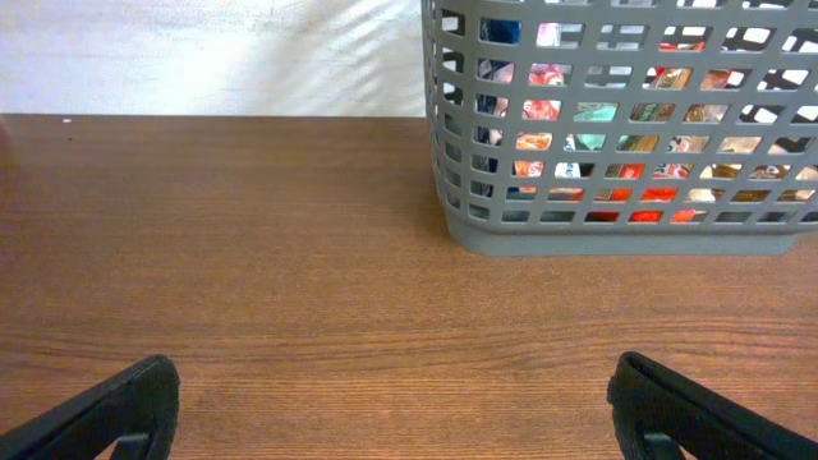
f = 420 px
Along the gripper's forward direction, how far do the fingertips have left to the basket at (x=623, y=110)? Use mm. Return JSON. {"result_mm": 200}
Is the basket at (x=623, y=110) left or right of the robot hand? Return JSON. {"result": "right"}
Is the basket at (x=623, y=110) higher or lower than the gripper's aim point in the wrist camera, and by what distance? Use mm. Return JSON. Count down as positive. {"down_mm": -26}
